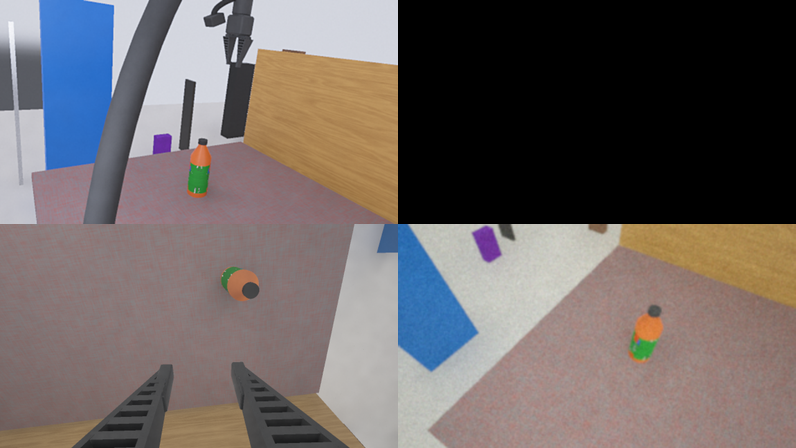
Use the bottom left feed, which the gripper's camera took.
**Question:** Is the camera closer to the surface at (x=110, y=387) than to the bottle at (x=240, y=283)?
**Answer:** Nope

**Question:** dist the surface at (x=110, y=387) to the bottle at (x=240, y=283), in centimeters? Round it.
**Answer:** Around 59cm

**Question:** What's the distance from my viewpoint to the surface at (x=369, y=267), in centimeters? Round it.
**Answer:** Around 140cm

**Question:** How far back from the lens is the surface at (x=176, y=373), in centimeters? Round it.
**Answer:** Around 64cm

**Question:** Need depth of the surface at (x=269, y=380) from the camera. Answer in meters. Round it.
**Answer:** Around 0.66m

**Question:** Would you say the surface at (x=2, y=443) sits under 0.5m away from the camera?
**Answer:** Nope

